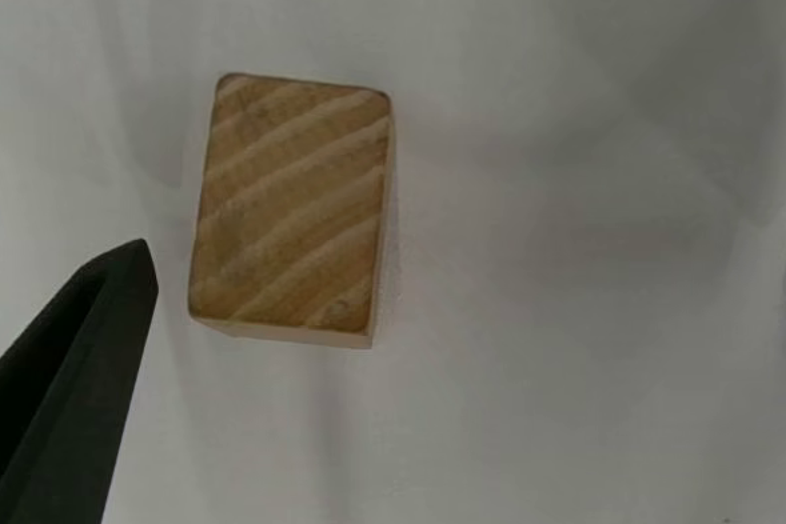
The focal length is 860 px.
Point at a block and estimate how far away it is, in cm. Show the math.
Pixel: (291, 207)
Edge pixels: (277, 337), (309, 82)
Apparent size = sqrt((309 - 277)^2 + (337 - 82)^2) = 257 px
Physical size: about 3.6 cm
Distance = focal length * physical size / apparent size = 860 * 3.6 / 257 = 12.0 cm
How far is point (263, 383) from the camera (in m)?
0.159
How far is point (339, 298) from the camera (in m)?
0.119
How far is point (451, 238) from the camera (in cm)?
13.7
